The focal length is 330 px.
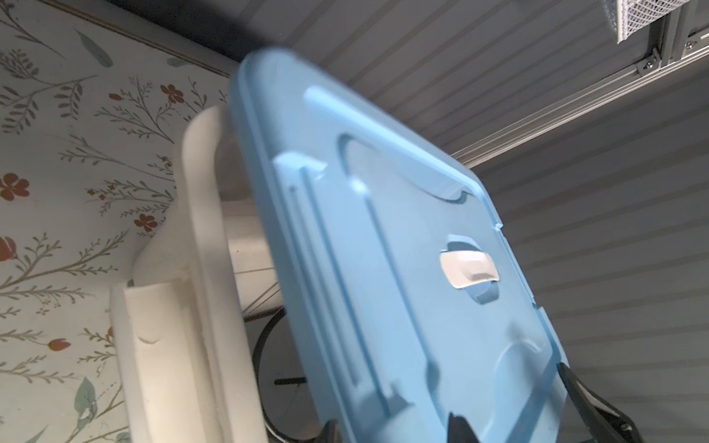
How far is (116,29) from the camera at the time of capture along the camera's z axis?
339 millimetres

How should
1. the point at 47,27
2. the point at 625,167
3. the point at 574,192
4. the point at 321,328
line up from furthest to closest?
the point at 574,192, the point at 625,167, the point at 47,27, the point at 321,328

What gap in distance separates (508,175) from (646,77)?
11.75 inches

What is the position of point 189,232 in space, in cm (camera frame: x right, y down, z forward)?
(-6.6, 0.5, 14.2)

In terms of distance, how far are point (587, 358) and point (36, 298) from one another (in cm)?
82.2

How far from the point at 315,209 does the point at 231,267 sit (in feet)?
0.140

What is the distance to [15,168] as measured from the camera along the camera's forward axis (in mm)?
251

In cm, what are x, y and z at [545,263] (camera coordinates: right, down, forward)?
(43.2, 8.9, 69.2)

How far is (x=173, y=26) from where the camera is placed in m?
0.391

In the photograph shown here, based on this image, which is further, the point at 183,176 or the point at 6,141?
the point at 6,141

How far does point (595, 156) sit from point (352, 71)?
523 mm

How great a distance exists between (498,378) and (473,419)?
0.055m

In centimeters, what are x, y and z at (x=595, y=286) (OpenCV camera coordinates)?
(50.0, 12.5, 61.9)

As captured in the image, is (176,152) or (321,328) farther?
(176,152)

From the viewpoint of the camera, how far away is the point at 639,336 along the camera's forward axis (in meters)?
0.560

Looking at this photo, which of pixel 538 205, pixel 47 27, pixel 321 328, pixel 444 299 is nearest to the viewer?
pixel 321 328

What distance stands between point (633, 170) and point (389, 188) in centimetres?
65.8

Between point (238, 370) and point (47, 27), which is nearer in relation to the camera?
point (238, 370)

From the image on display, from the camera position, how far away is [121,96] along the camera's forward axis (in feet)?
1.034

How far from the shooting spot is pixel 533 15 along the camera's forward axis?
444mm

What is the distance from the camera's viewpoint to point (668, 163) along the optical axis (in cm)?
54.9

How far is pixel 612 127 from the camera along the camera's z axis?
61.7 cm

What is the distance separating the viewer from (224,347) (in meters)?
0.133
